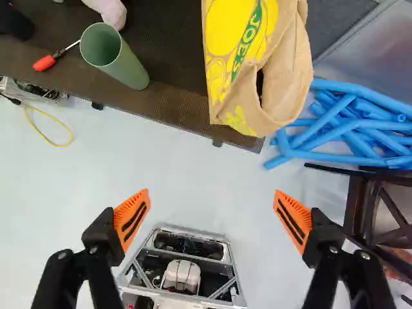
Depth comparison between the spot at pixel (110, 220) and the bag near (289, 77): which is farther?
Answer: The bag near (289, 77), I'd say.
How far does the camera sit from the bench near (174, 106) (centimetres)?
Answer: Roughly 47.4 cm from the viewpoint.
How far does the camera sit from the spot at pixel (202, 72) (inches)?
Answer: About 18.4 in.
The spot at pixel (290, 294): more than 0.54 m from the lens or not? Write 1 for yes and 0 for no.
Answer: 1
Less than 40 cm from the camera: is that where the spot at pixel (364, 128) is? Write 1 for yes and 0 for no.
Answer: 0
